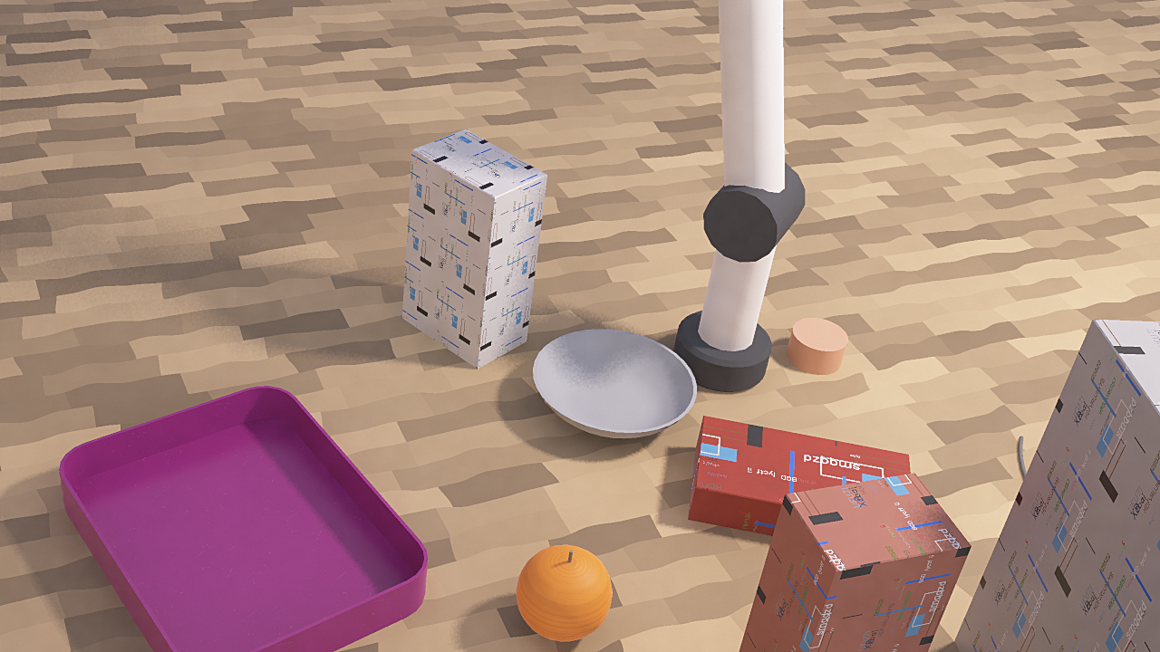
Query: Now find how far the spot at pixel column 297, row 545 is from the cap at column 816, row 346.
Result: around 0.504 m
Query: Out of the tray at column 242, row 530 and the cap at column 816, row 346, which is closer in?
Result: the tray
Query: For this image, determine the depth of the bowl at column 614, row 383.
Result: around 1.174 m
Query: How far away from the viewer does the spot at pixel column 297, row 545 sit?
Result: around 0.975 m
Query: Which has the larger depth value, the spot at pixel column 684, row 139 or the box at column 471, row 245?
Result: the spot at pixel column 684, row 139
